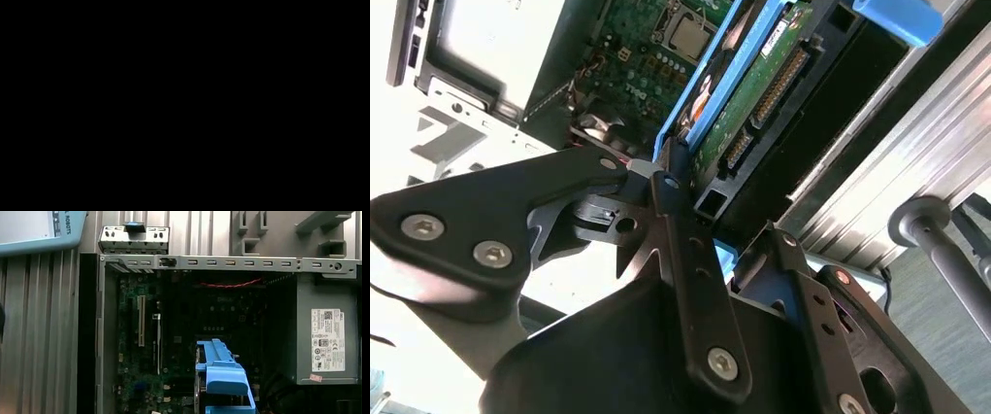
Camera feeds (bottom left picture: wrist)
**Question:** Measure longest side of the white label at 327,332.
a. 27.2 cm
b. 14.5 cm
c. 7.7 cm
**Answer:** c. 7.7 cm

**Question:** Quick check: width of the white label at 327,332?
a. 4.2 cm
b. 1.3 cm
c. 2.3 cm
d. 0.7 cm
**Answer:** a. 4.2 cm

**Question:** Work out how far the white label at 327,332 is from the camera's viewpoint.
a. 51.8 cm
b. 21.3 cm
c. 80.7 cm
d. 33.3 cm
**Answer:** d. 33.3 cm

**Question:** What's the depth of the blue carrier at 226,405 in this frame?
a. 24.3 cm
b. 11.3 cm
**Answer:** b. 11.3 cm

